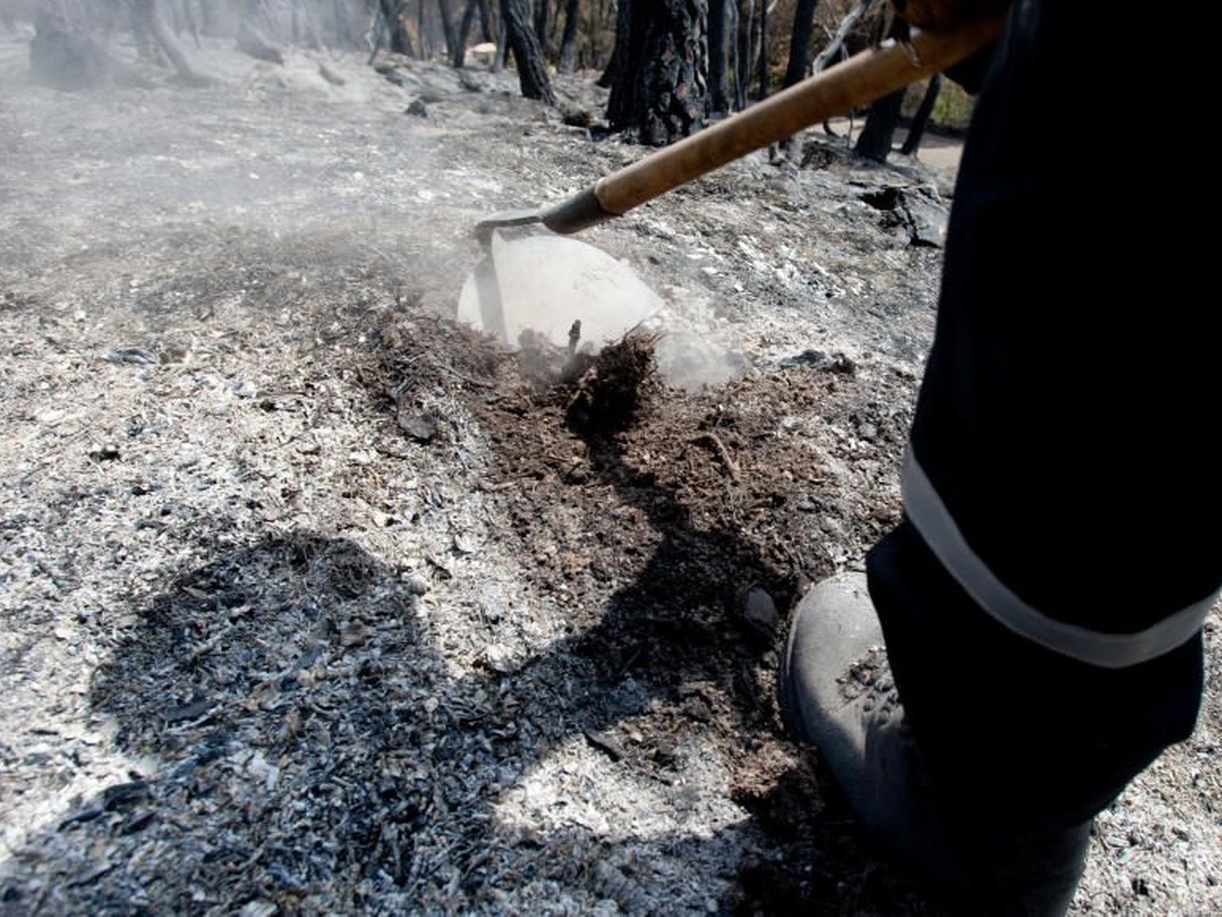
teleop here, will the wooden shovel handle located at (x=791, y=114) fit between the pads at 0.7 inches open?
no

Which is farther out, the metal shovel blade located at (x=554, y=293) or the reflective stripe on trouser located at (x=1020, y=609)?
the metal shovel blade

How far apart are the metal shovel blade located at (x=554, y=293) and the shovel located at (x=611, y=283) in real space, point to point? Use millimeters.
78 millimeters

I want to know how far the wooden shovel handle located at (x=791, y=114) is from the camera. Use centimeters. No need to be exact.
95 centimeters

